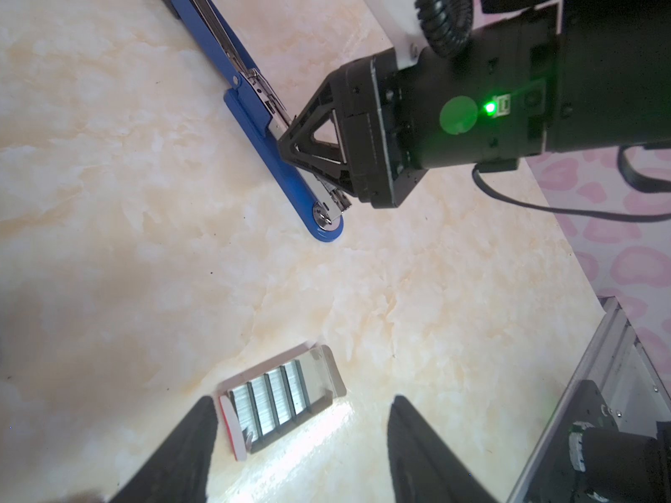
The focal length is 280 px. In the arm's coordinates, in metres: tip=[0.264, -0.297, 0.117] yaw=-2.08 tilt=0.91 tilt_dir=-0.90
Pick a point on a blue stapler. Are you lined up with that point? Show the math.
Blue stapler: pixel (318, 201)
Spot straight below the gripper: (225, 388)
Gap right in the image ~ 0.064 m
Gap up in the image ~ 0.137 m
Image right, in the arm's axes = (cos(yaw), sin(yaw)) = (cos(-2.08), sin(-2.08)) = (-0.487, -0.873)
Image up, in the arm's axes = (-sin(yaw), cos(yaw)) = (0.873, -0.487)
Move = gap right * image right + gap up * image up = 0.064 * (-0.487, -0.873) + 0.137 * (0.873, -0.487) = (0.088, -0.123) m
Target = tip + move = (0.264, -0.297) + (0.088, -0.123) = (0.352, -0.420) m
Length of the move = sqrt(0.088**2 + (-0.123)**2) = 0.151 m
Lined up (within 0.02 m)? 0.151 >= 0.02, so no
